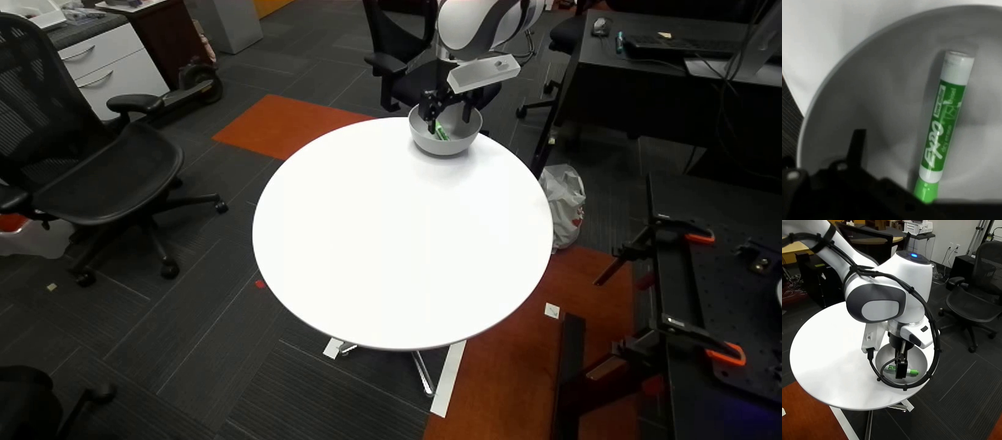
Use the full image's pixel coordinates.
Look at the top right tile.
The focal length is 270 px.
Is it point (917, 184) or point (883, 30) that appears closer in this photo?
point (883, 30)

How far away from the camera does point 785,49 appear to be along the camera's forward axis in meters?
0.187

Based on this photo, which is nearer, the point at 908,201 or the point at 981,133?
the point at 908,201

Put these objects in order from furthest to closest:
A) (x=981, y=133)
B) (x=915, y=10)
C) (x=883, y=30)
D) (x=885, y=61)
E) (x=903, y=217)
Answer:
(x=981, y=133) → (x=915, y=10) → (x=885, y=61) → (x=883, y=30) → (x=903, y=217)

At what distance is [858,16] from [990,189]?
0.156 m

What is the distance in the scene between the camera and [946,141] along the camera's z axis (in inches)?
7.26

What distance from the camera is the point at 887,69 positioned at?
0.548 feet

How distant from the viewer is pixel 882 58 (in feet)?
0.501

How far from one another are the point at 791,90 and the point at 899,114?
7.9 centimetres

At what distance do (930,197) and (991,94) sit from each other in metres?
0.087

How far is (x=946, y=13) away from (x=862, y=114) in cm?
8.0

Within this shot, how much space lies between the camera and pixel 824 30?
0.603 feet

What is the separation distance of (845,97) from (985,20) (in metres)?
0.082

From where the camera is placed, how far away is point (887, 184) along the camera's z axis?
96 millimetres

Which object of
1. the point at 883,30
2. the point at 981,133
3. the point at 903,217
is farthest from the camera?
the point at 981,133

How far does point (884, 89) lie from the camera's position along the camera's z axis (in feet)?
0.589

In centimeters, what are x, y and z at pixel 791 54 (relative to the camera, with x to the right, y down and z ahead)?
(-7.0, -3.8, 18.9)

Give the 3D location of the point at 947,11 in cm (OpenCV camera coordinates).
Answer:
(2.6, -4.6, 12.8)

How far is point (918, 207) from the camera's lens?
0.085 m

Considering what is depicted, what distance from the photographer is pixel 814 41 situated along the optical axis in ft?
0.611

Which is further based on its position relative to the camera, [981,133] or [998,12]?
[981,133]

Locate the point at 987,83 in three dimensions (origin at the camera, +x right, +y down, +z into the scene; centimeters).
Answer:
(6.5, -1.8, 18.7)

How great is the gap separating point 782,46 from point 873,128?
0.083m
